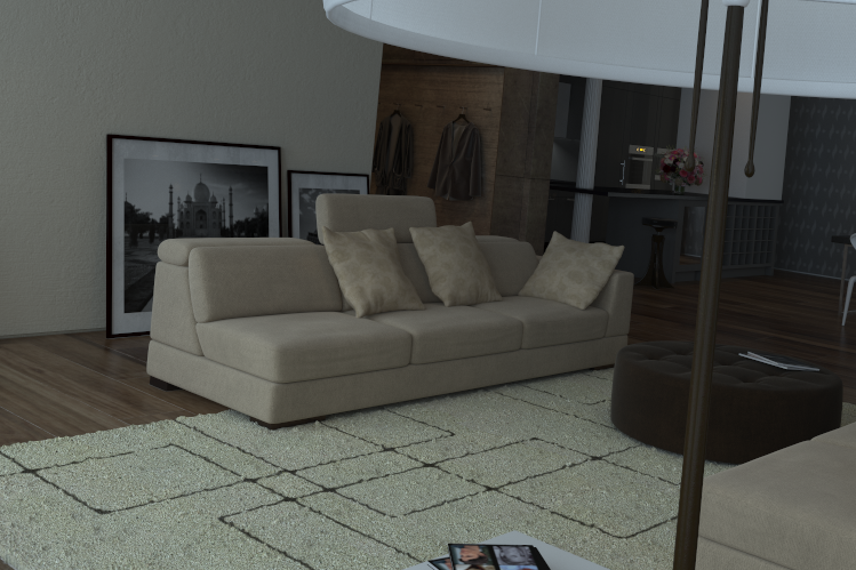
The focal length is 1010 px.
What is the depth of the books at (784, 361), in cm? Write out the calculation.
Edges: (738, 354), (818, 371)
Physical size ≈ 38.8 cm
Size in pixels = √((818 − 738)² + (371 − 354)²) = 82 px
Depth = focal length × physical size / size in pixels = 1010 × 38.8 / 82 = 477.9 cm
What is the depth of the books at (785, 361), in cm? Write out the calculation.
Edges: (739, 353), (819, 371)
Physical size ≈ 38.9 cm
Size in pixels = √((819 − 739)² + (371 − 353)²) = 82 px
Depth = focal length × physical size / size in pixels = 1010 × 38.9 / 82 = 479.1 cm
